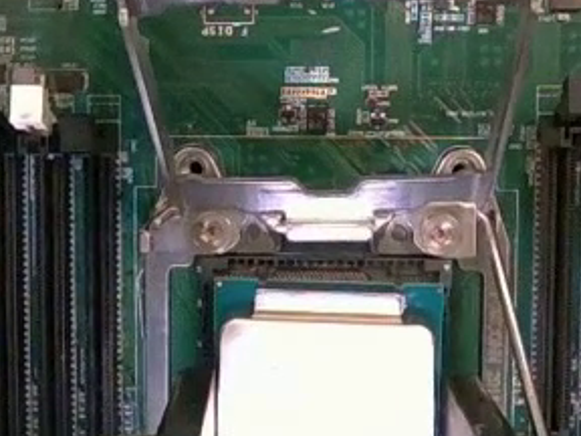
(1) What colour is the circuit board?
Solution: The circuit board is green.
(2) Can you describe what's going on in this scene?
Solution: This is a close-up view of a computer motherboard, with a processor at or over its socket inside a metal retention frame. Dark gripper-like fingers sit on either side of the processor at the bottom of the view. Long dark memory slots run along the left and right sides.
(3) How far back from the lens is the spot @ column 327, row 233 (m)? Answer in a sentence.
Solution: The spot @ column 327, row 233 sits 0.160 meters from the camera.
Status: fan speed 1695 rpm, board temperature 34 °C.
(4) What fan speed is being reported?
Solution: The reported fan speed is 1695 rpm.
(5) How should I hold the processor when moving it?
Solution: Hold it by its edges and avoid touching the contacts on its underside.
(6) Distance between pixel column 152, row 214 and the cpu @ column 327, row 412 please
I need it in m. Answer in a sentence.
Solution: The distance of pixel column 152, row 214 from the cpu @ column 327, row 412 is about 0.055 meters.
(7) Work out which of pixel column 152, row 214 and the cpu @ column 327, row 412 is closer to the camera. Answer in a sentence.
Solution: The nearer to the camera, of pixel column 152, row 214 and the cpu @ column 327, row 412, is the cpu @ column 327, row 412.
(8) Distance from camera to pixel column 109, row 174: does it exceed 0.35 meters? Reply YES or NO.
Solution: NO
